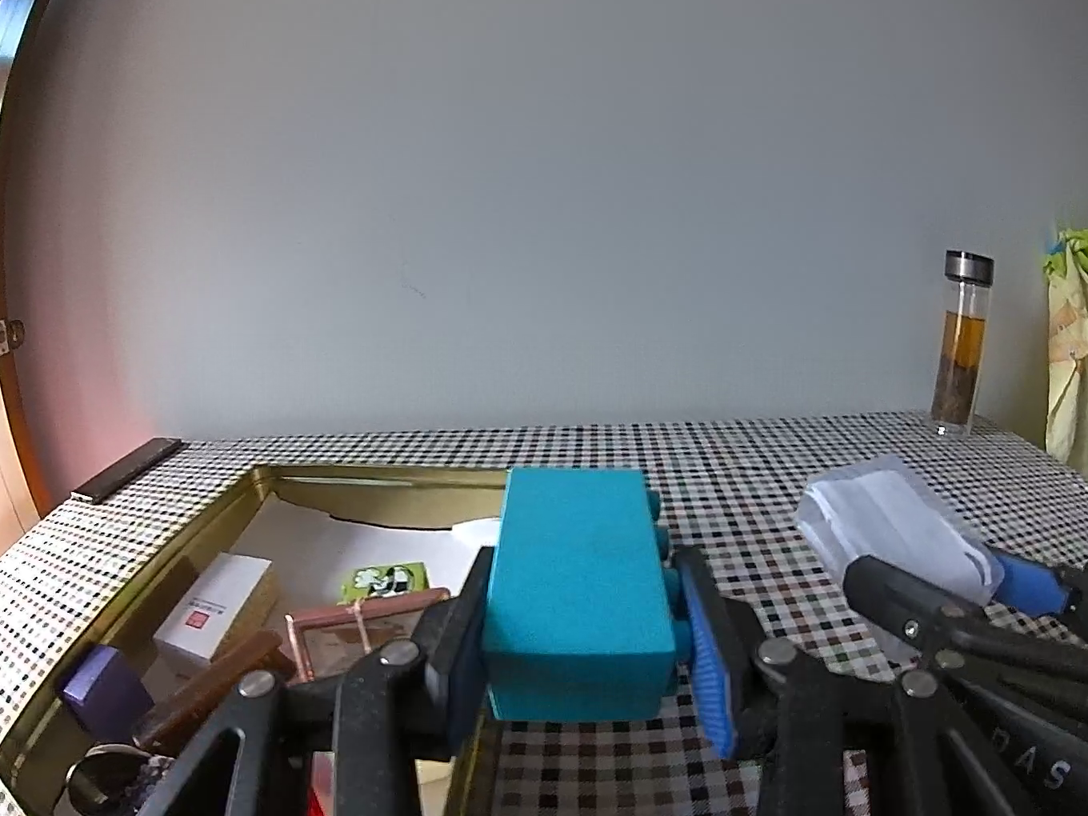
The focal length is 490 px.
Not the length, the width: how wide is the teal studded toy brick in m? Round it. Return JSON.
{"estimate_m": 0.04}
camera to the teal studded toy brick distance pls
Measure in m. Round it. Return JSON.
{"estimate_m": 0.09}
